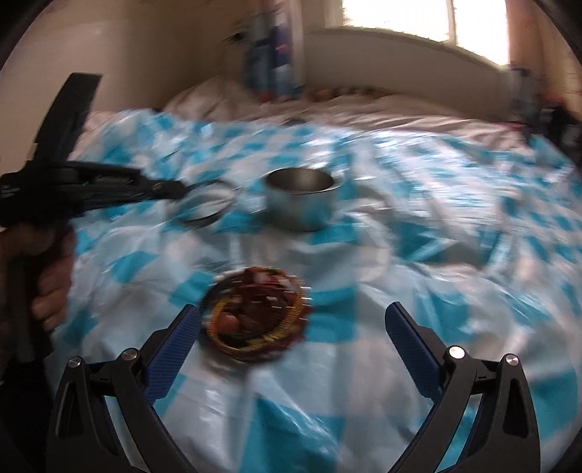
tin position in the image: (x=300, y=203)
point-to-point distance the spot at pixel (x=119, y=326)–the spot at pixel (x=167, y=223) (cm): 19.5
line length the spot at pixel (x=240, y=163) to the spot at pixel (x=354, y=86) (cm): 87.0
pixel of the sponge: Sponge not found.
